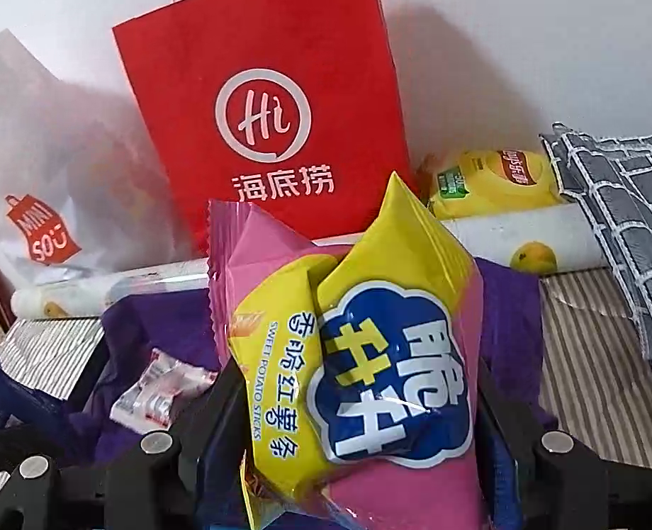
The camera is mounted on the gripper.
Measured in 3D, the distance from the surface at (604, 49) to the surface at (242, 44) is 15.2in.
The surface at (577, 16) and the surface at (69, 156) sit about 21.4in from each other.
The straight-line distance between the surface at (267, 92) and the surface at (117, 90) is 10.5in.
From the camera, the surface at (117, 90) is more distant than the surface at (577, 16) by 4.4in.
